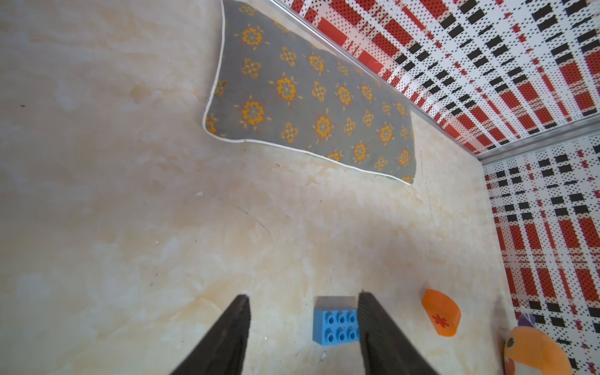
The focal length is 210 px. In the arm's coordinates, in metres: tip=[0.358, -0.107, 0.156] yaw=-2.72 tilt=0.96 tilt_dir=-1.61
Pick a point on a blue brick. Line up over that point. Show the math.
Blue brick: pixel (336, 321)
Where the gripper would land: (224, 286)
Error right in the image ~ 0.125 m
Error up in the image ~ -0.039 m
Image right, in the arm's axes = (cos(yaw), sin(yaw)) = (cos(-2.72), sin(-2.72)) = (-0.912, -0.409)
Image up, in the arm's axes = (-sin(yaw), cos(yaw)) = (0.409, -0.912)
Move = error right * image right + error up * image up = 0.125 * (-0.912, -0.409) + (-0.039) * (0.409, -0.912) = (-0.130, -0.016) m
Target = tip + move = (0.358, -0.107) + (-0.130, -0.016) = (0.228, -0.123) m
Distance to move = sqrt((-0.130)**2 + (-0.016)**2) = 0.131 m
Lined up before the move (within 0.02 m)? 0.131 >= 0.02, so no
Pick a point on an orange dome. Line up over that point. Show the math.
Orange dome: pixel (441, 312)
Where the gripper would land: (224, 286)
Error right in the image ~ 0.343 m
Error up in the image ~ -0.050 m
Image right, in the arm's axes = (cos(yaw), sin(yaw)) = (cos(-2.72), sin(-2.72)) = (-0.912, -0.409)
Image up, in the arm's axes = (-sin(yaw), cos(yaw)) = (0.409, -0.912)
Move = error right * image right + error up * image up = 0.343 * (-0.912, -0.409) + (-0.050) * (0.409, -0.912) = (-0.333, -0.095) m
Target = tip + move = (0.358, -0.107) + (-0.333, -0.095) = (0.025, -0.202) m
Distance to move = sqrt((-0.333)**2 + (-0.095)**2) = 0.346 m
Lined up before the move (within 0.02 m)? 0.346 >= 0.02, so no
